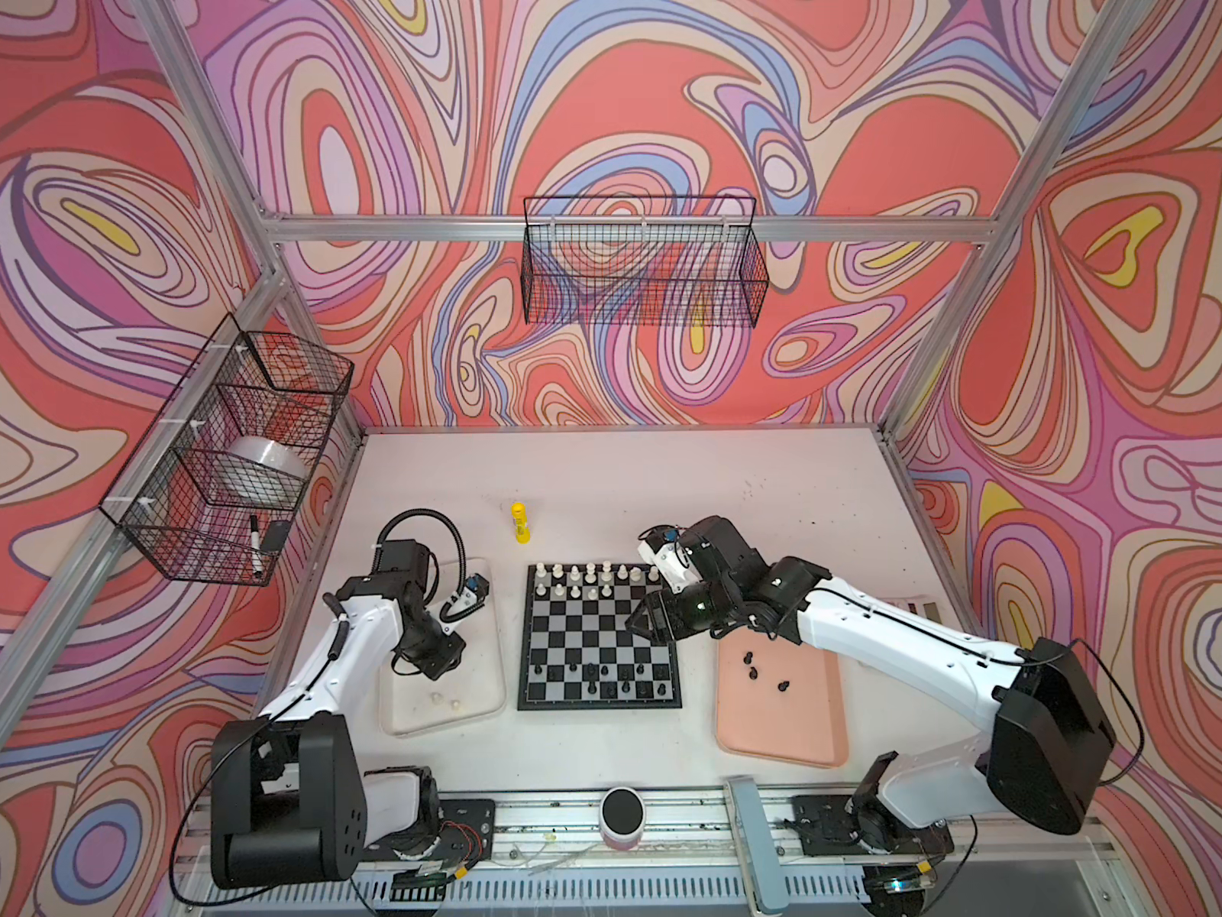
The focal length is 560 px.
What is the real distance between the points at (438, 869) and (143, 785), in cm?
37.0
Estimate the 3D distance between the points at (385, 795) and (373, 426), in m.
0.874
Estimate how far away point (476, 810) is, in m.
0.758
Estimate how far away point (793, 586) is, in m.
0.590
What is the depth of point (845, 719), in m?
0.828
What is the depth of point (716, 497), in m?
1.127
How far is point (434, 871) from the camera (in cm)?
71.1
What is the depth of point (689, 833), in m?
0.762
